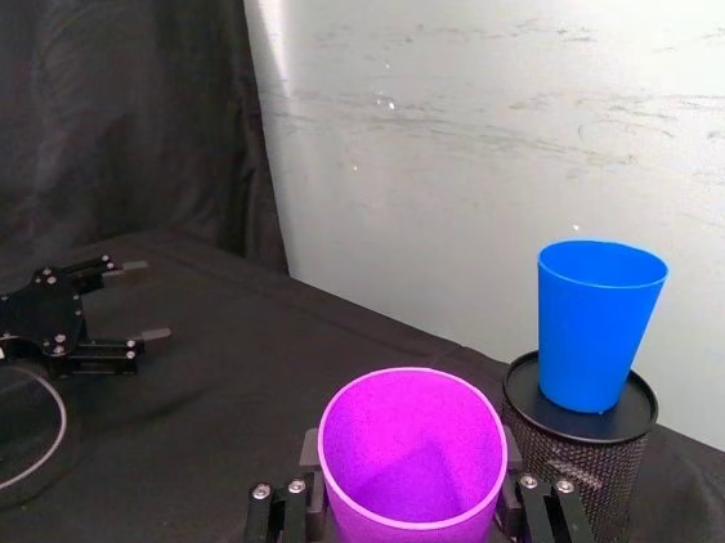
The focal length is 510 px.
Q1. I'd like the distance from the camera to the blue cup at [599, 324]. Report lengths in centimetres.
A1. 24.5

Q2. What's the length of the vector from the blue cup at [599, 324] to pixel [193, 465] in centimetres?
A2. 30.3

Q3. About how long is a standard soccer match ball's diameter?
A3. About 22 centimeters

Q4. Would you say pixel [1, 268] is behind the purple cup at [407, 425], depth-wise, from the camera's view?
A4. yes

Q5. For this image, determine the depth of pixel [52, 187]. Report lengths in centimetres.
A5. 76.2

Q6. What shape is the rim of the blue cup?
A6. Round, like a circle

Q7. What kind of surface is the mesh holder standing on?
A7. It is standing on a surface covered with dark cloth.

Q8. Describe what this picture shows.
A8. A gripper holds a purple cup in front of a blue cup on a black mesh holder, with another black robot gripper at the left and a scuffed pale wall behind.

